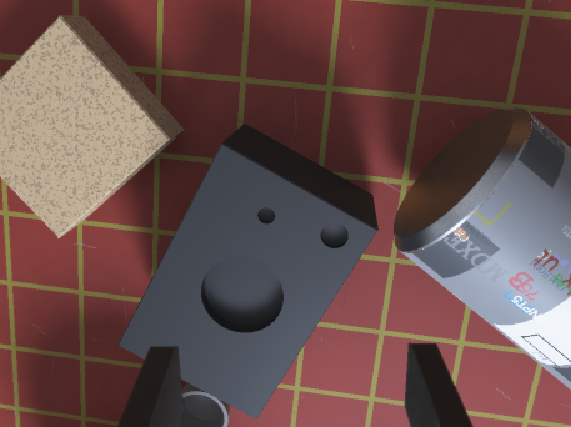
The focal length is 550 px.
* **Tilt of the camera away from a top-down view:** 19 deg
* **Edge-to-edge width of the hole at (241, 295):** 1.4 inches
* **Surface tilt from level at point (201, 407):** 0 deg
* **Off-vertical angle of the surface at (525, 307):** 62 deg
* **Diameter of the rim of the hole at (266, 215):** 0.3 inches
